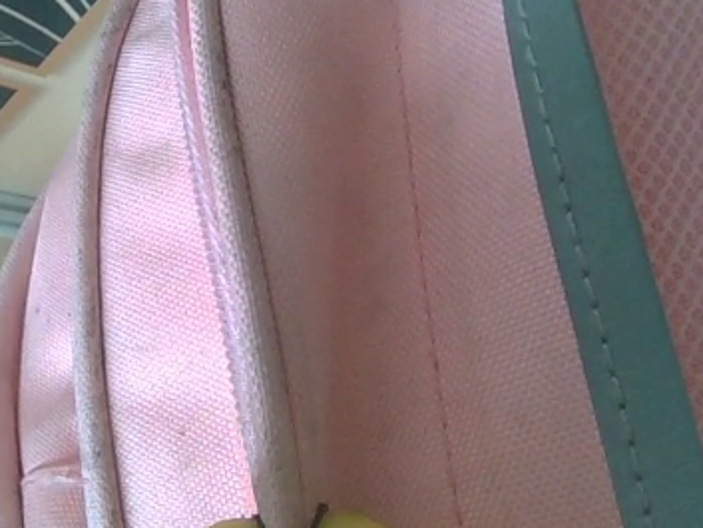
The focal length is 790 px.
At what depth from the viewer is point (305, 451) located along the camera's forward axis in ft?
0.311

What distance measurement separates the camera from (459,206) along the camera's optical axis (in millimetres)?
116

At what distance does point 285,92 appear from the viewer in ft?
0.374

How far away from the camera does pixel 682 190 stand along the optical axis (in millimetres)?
107

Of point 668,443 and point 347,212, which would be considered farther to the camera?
point 347,212

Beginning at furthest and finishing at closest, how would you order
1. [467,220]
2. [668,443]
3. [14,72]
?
[14,72], [467,220], [668,443]

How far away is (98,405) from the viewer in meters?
0.109

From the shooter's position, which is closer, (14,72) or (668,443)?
(668,443)

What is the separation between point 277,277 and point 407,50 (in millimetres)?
47

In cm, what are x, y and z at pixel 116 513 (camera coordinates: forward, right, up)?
(10.4, -3.2, -3.4)

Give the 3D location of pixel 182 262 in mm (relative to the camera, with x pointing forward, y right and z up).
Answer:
(117, -26, 0)

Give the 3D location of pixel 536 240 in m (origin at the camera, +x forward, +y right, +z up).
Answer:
(0.108, 0.024, 0.003)

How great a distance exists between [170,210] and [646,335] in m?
0.069

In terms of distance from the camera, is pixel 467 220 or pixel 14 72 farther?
pixel 14 72

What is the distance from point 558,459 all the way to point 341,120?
5.7 cm

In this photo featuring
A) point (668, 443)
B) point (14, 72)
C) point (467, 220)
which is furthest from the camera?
point (14, 72)

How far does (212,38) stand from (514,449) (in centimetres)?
6.9

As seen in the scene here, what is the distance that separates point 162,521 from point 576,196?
6.9 cm

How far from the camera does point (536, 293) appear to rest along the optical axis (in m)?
0.106

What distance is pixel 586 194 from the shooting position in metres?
0.102

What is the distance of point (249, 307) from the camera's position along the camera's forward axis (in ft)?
0.317

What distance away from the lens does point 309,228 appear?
11.1 cm
